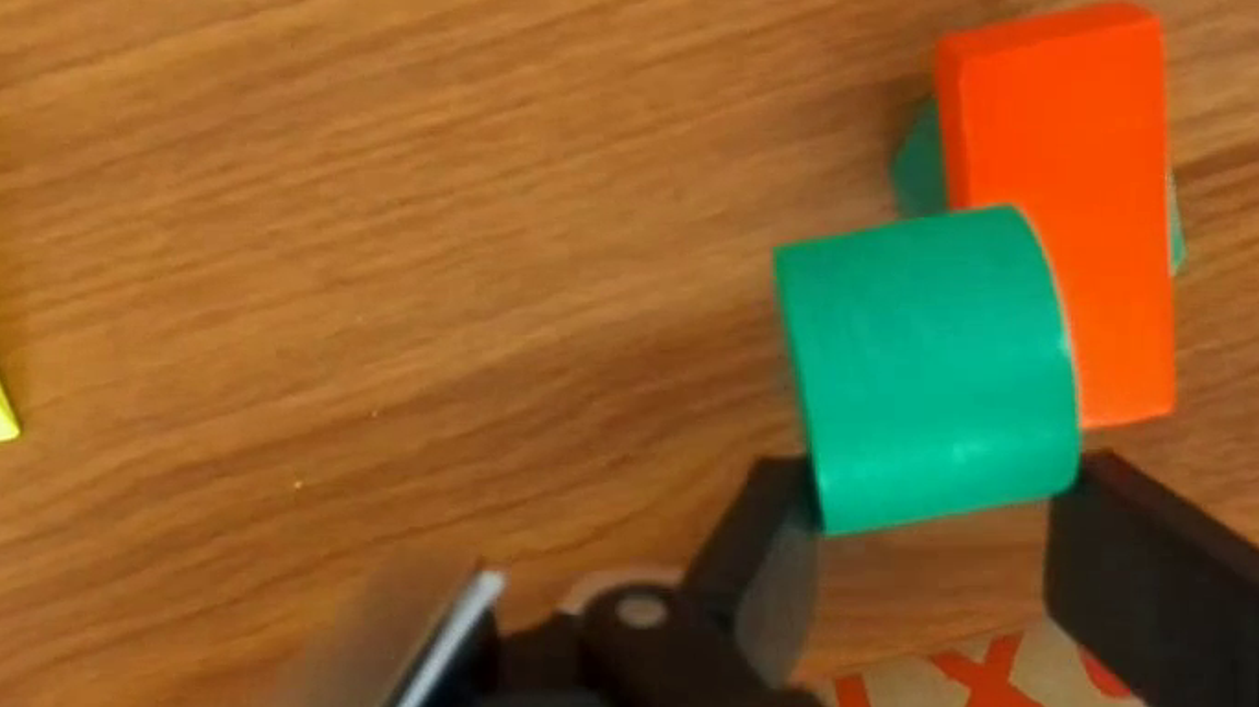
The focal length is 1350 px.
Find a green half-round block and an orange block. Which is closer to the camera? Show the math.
Green half-round block: pixel (926, 336), depth ≈ 14.9 cm
Orange block: pixel (1057, 78), depth ≈ 17.8 cm
Compare the depths: 14.9 < 17.8
Answer: green half-round block
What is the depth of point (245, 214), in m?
0.244
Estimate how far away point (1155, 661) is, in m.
0.146
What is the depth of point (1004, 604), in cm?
29.1
